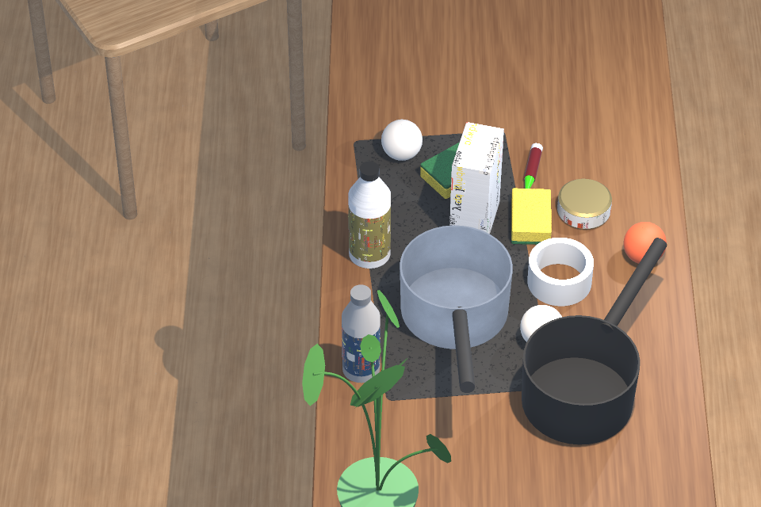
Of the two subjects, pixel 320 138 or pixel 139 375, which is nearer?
pixel 139 375

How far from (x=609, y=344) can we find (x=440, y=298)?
0.29 meters

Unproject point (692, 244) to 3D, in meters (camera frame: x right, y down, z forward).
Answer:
(0.608, -0.018, 4.463)

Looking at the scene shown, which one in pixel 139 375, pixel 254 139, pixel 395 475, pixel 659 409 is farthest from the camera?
pixel 254 139

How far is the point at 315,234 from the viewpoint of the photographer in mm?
4479

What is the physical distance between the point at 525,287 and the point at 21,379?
113.7 cm

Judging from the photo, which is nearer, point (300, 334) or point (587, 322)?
point (587, 322)

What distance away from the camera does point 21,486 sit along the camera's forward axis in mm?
4064

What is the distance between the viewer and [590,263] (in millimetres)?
3513

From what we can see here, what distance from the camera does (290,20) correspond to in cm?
437.6

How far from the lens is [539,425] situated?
334.5cm

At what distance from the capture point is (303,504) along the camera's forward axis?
4.04m

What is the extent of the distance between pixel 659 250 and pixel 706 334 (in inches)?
35.77

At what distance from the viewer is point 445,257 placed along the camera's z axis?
354.8cm

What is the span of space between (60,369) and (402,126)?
940 millimetres

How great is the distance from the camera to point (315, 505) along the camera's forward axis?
3263mm

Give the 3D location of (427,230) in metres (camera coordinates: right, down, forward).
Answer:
(0.072, -0.034, 3.494)

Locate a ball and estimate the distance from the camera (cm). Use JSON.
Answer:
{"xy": [641, 239], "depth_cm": 353.1}
